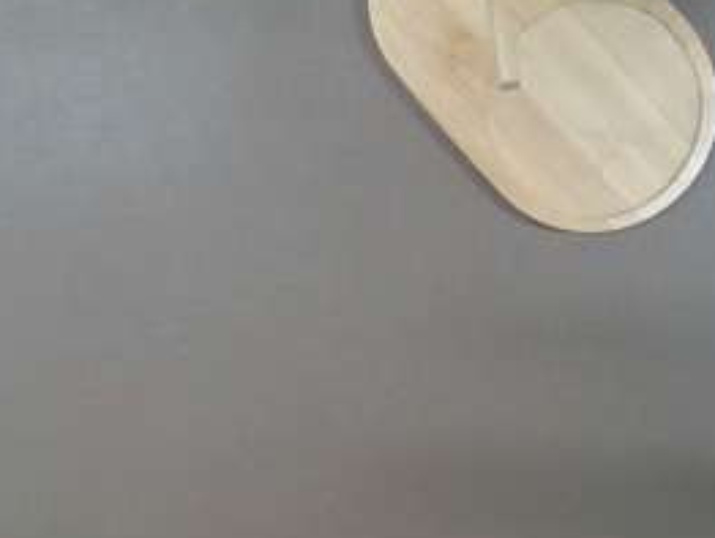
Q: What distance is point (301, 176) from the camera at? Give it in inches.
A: Its depth is about 23.9 in.
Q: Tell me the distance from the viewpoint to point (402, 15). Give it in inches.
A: Roughly 23.4 in from the viewpoint.
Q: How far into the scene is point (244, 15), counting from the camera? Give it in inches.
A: That's 23.6 in.
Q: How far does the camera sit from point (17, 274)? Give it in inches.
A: Its depth is about 23.7 in.
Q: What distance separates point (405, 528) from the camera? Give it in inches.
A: 24.6 in.
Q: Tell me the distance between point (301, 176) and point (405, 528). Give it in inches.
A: roughly 8.5 in
